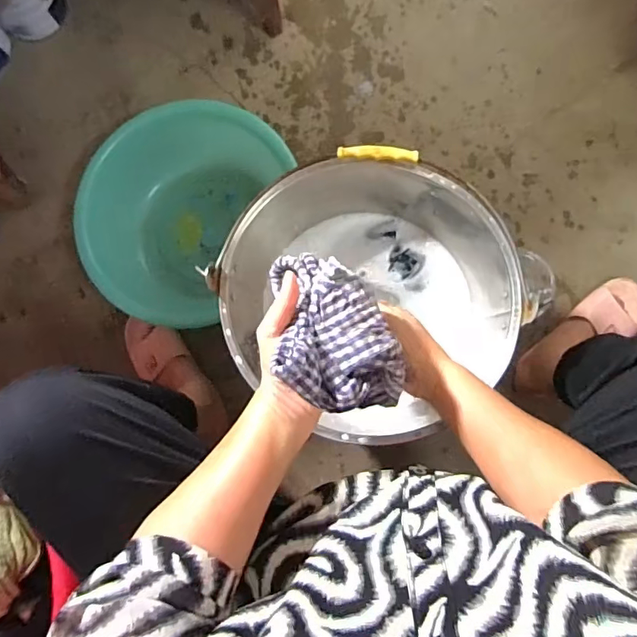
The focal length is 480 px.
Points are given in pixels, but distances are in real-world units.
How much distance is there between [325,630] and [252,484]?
0.132m

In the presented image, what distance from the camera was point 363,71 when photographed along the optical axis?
86.2cm

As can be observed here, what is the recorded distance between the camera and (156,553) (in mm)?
346

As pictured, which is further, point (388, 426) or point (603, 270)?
point (603, 270)

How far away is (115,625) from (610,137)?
0.954m

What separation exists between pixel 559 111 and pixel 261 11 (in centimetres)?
54.0

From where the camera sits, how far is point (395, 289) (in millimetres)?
657

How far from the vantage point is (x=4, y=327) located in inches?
34.82

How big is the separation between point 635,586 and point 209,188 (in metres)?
0.797

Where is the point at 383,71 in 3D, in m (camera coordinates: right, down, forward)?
(0.119, -0.450, 0.861)

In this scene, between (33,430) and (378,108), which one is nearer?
(33,430)

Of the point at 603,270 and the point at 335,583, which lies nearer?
the point at 335,583

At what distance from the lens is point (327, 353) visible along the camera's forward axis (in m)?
0.397

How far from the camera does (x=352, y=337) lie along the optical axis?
394 millimetres

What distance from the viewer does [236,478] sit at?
15.10 inches

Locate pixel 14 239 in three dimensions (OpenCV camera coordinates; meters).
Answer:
(-0.546, -0.143, 0.857)

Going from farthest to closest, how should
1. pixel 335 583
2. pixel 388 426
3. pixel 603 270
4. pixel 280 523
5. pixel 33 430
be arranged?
pixel 603 270 > pixel 388 426 > pixel 280 523 > pixel 33 430 > pixel 335 583

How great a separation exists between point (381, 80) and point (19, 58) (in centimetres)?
70.8

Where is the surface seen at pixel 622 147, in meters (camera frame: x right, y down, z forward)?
(0.519, -0.293, 0.806)

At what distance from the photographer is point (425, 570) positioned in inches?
13.13

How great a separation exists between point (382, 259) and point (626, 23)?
0.649 meters

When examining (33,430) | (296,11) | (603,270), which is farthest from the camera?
(296,11)

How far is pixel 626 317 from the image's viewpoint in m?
0.742
